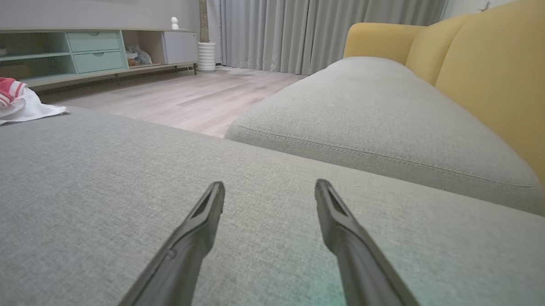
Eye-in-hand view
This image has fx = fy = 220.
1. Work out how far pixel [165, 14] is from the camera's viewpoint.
Roughly 270.6 cm.
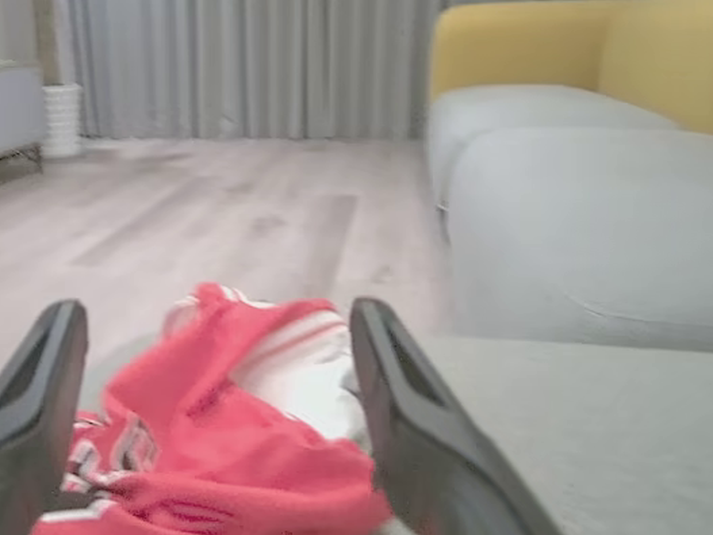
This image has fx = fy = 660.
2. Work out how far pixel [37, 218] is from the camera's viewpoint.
Roughly 214.8 cm.
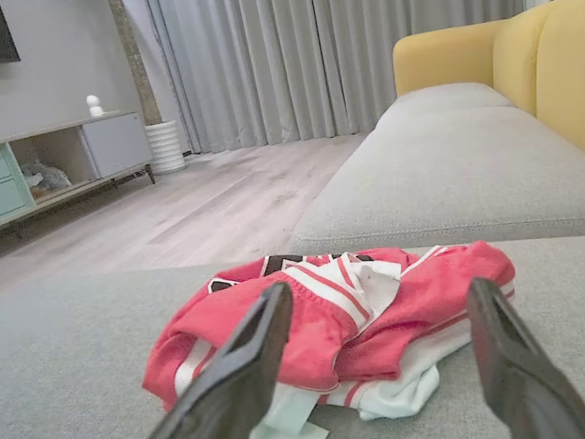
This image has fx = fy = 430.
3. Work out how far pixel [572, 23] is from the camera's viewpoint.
Roughly 99.8 cm.
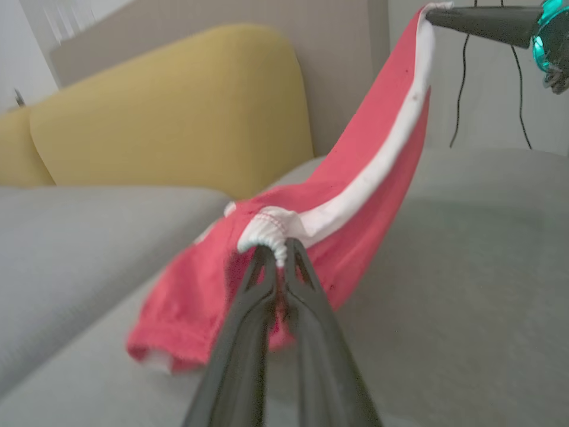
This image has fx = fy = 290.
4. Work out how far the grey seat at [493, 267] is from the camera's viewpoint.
Roughly 22.8 cm.
